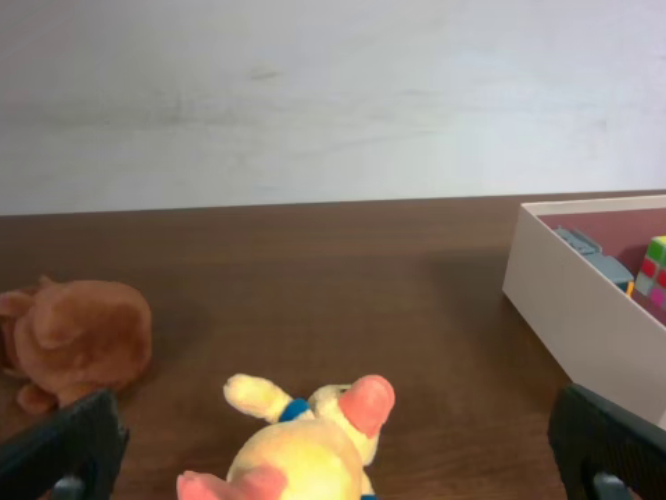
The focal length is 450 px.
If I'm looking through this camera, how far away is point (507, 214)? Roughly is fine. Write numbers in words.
Five hundred seventy-seven millimetres.
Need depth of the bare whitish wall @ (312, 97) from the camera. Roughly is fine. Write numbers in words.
Five hundred forty-four millimetres.
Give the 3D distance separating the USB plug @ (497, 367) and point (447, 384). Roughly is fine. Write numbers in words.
USB plug not visible.
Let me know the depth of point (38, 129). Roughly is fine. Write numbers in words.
Five hundred thirty-six millimetres.
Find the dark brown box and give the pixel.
Not in the image.
